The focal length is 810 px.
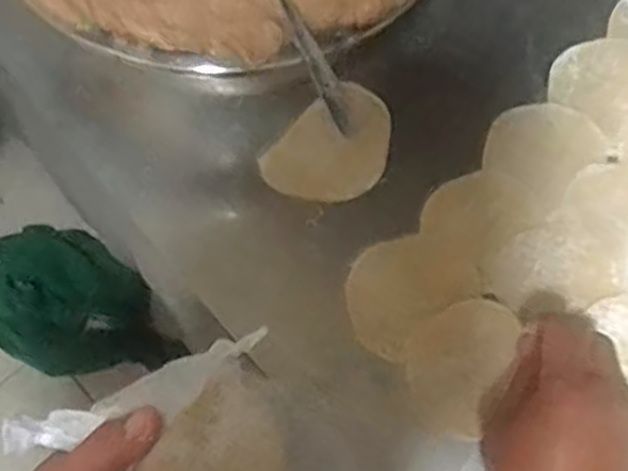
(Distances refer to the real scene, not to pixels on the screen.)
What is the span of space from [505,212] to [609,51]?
5.60 inches

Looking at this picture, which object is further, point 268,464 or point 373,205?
point 373,205

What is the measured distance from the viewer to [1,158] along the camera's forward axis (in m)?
1.35

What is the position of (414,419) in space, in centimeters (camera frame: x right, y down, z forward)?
(6.2, 11.4, 49.4)

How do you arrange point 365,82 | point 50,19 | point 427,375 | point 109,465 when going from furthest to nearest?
point 365,82
point 427,375
point 50,19
point 109,465

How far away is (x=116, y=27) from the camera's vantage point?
16.86 inches

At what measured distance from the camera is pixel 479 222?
1.735 ft

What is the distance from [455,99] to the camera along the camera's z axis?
554mm

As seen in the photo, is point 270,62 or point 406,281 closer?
point 270,62

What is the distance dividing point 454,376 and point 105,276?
2.877ft

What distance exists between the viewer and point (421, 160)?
0.54 meters

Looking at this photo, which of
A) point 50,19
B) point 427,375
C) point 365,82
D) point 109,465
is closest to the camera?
point 109,465

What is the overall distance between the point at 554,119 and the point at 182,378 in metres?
0.32

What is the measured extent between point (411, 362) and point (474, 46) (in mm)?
226

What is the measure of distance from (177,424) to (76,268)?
924 mm

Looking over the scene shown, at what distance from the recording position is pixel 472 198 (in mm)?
533

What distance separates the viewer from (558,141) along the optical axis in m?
0.55

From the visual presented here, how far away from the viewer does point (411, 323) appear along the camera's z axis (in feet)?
1.66

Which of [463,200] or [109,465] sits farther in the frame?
[463,200]

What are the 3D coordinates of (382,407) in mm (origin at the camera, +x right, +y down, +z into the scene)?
(42, 107, 495)

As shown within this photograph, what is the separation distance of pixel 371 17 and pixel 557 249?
20.1cm

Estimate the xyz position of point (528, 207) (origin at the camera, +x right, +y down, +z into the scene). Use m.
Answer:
(0.142, -0.019, 0.532)

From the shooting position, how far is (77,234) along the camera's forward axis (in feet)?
4.22
